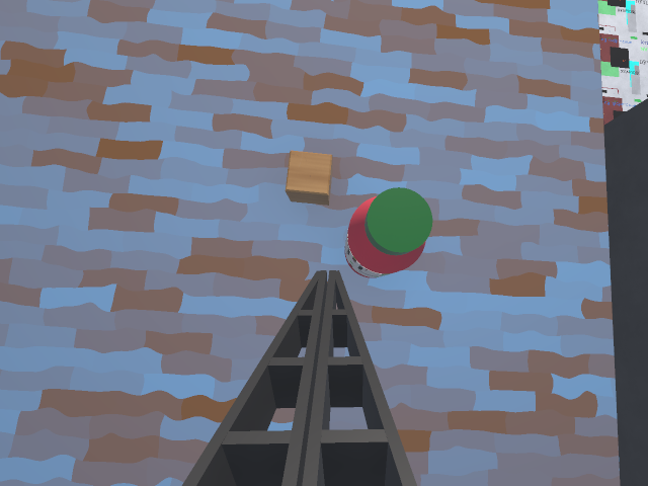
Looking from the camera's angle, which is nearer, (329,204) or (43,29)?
(329,204)

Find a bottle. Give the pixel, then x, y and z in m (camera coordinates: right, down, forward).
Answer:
(388, 232), at (0.029, -0.005, 0.146)

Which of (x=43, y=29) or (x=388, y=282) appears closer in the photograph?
(x=388, y=282)

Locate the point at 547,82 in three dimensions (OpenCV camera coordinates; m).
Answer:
(0.203, -0.146, 0.280)

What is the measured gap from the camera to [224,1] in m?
0.301

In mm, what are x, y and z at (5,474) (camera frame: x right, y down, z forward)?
(-219, 161, 254)

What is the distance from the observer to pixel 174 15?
0.301m

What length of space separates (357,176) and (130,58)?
0.216 meters

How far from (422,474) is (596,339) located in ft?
0.578

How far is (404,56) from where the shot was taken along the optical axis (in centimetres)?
28.8

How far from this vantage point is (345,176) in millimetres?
275

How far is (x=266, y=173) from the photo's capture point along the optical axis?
0.911 feet

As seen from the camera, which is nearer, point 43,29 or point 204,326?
point 204,326

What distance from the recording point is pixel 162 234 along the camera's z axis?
274 millimetres

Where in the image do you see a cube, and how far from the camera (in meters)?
(309,177), 0.243 meters

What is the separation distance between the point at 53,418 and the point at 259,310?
16.1cm

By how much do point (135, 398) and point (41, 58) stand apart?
11.25 inches

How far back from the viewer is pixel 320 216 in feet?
0.889

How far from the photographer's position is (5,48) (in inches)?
11.86
